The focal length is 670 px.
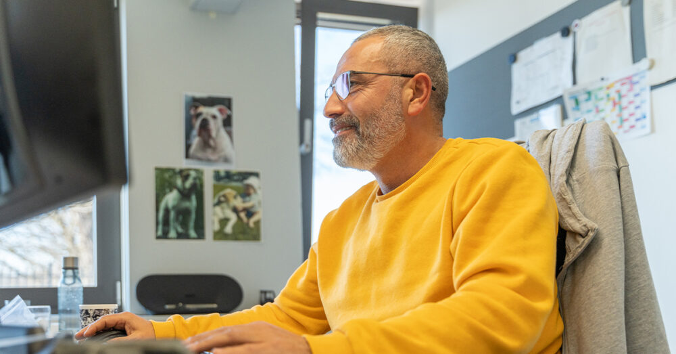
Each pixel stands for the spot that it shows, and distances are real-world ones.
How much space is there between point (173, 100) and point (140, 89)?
14cm

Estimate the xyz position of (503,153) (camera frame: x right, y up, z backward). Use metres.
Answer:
(0.30, 0.04, -1.22)

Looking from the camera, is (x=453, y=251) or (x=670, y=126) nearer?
(x=453, y=251)

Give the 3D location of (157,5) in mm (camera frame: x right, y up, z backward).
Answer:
(-789, 752, -2938)

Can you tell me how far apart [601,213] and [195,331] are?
33.6 inches

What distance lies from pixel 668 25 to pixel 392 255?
1.51 meters

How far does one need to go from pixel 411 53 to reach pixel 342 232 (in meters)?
0.44

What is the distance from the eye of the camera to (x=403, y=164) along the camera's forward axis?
1513 millimetres

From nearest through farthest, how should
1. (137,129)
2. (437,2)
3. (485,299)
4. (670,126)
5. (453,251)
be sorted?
(485,299) < (453,251) < (670,126) < (137,129) < (437,2)

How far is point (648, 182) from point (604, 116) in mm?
305

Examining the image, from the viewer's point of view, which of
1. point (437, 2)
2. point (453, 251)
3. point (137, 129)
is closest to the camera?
point (453, 251)

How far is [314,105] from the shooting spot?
3412 millimetres

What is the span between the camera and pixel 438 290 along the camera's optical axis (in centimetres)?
119

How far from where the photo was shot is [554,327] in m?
1.19

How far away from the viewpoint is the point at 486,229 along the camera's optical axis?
1.12 meters

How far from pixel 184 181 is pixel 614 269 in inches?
81.2

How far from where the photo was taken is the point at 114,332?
4.28 feet

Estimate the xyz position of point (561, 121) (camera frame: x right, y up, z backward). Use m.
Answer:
(0.90, 0.22, -2.70)

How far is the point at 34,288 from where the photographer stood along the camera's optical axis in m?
2.80

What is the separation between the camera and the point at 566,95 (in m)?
2.67

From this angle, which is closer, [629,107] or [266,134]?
[629,107]

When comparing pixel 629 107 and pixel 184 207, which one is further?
pixel 184 207

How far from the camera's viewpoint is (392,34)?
1548mm
